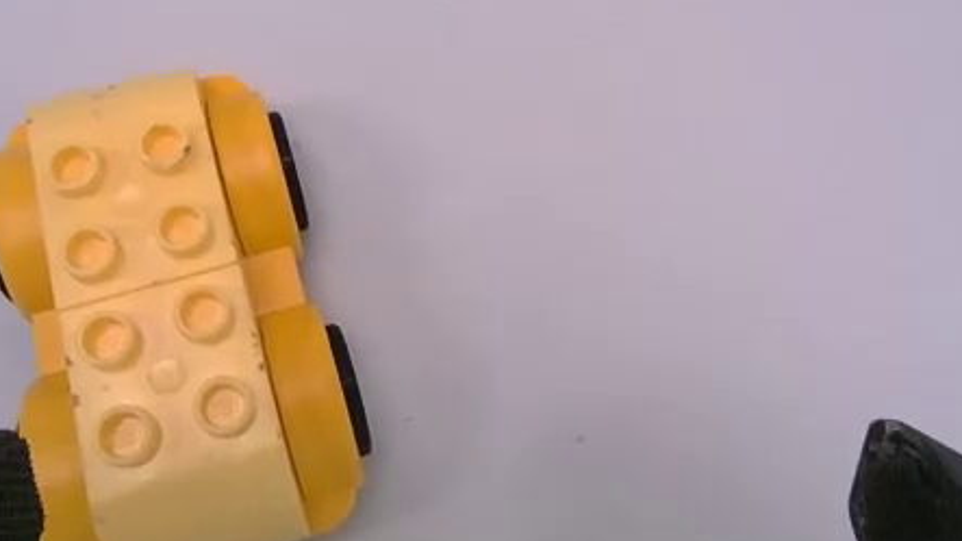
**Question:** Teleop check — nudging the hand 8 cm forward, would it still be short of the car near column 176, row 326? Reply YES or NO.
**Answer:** NO

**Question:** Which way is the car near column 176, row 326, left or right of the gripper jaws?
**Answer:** Going by the photo, left.

